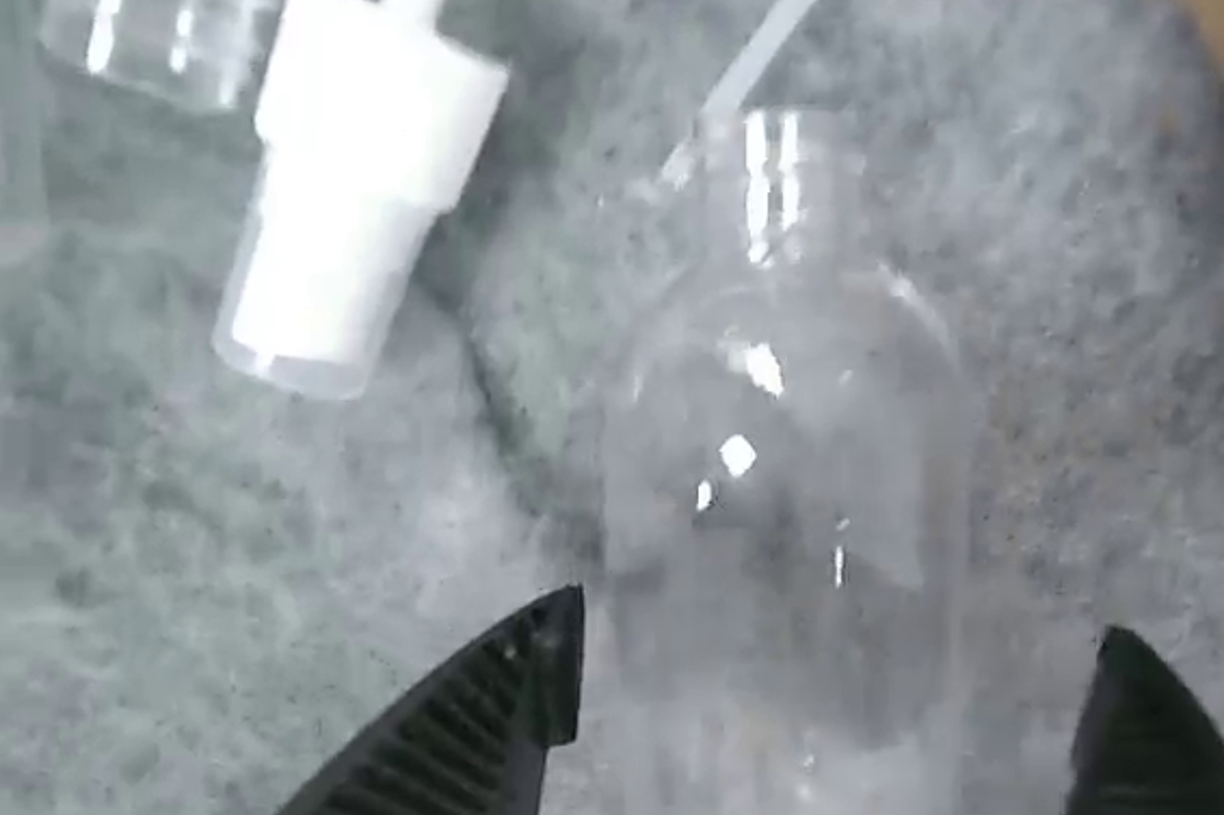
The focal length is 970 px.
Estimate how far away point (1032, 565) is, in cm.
13.8
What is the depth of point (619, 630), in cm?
13.6
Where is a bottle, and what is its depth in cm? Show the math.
Pixel: (783, 452)
Endpoints: (606, 549), (965, 549)
Apparent span = 965 - 606 = 359 px
Physical span: about 5.1 cm
Distance from the camera = focal length * physical span / apparent span = 970 * 5.1 / 359 = 13.8 cm
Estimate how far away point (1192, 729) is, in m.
0.101
